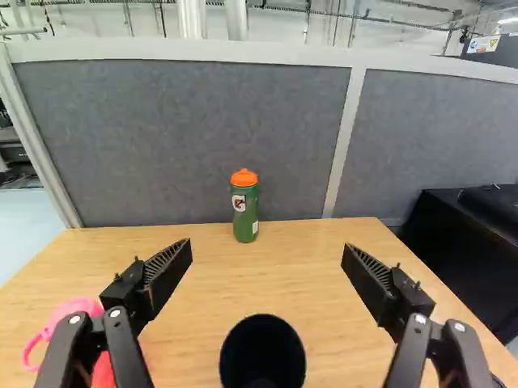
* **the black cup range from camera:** 25 centimeters
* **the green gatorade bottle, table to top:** 21 centimeters
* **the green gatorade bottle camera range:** 48 centimeters
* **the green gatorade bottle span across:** 6 centimeters
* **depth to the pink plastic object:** 23 centimeters
